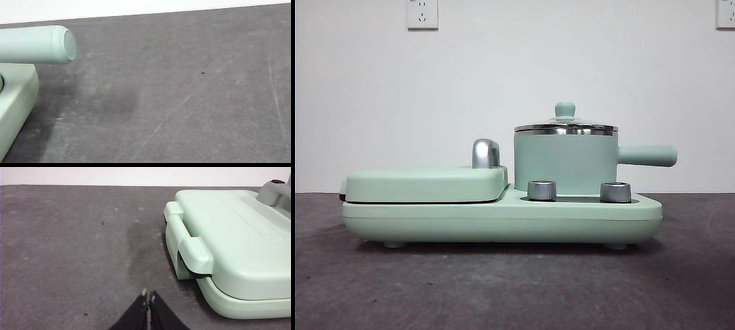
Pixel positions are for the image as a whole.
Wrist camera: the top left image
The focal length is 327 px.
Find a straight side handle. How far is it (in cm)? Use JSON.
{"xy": [20, 43], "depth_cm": 26.2}
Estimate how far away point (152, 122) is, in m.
0.357
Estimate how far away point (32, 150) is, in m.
0.326
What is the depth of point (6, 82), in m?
0.329
